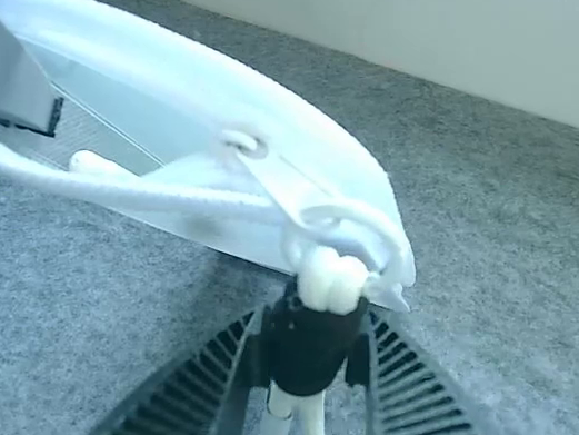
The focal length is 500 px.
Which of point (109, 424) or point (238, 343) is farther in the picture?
point (238, 343)

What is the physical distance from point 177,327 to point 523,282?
0.20 m

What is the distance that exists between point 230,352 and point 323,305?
0.91 inches

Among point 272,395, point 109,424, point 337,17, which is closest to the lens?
point 109,424

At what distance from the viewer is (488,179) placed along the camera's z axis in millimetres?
355

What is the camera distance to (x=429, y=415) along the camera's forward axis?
89mm

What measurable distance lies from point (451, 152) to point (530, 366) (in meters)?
0.18

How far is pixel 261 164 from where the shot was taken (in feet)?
0.35

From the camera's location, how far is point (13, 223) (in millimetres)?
336

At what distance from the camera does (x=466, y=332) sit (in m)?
0.26

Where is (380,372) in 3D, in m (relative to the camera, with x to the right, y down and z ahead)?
(0.019, 0.032, 0.102)

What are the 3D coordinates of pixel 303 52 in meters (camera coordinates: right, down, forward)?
(0.015, -0.165, 0.507)

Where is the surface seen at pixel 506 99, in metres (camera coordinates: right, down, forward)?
(0.193, -0.105, 0.442)

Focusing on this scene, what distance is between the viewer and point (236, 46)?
0.52 metres

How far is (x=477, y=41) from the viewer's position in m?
0.43

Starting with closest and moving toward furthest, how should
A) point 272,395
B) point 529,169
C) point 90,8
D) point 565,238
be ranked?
point 90,8 < point 272,395 < point 565,238 < point 529,169

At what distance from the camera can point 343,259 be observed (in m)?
0.11

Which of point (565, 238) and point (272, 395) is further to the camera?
point (565, 238)

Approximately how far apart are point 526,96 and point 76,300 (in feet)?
1.27

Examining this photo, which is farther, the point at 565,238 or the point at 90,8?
the point at 565,238

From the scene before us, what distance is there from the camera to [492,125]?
0.41 meters

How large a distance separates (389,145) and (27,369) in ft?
0.92

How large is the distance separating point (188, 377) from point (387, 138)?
0.32 metres
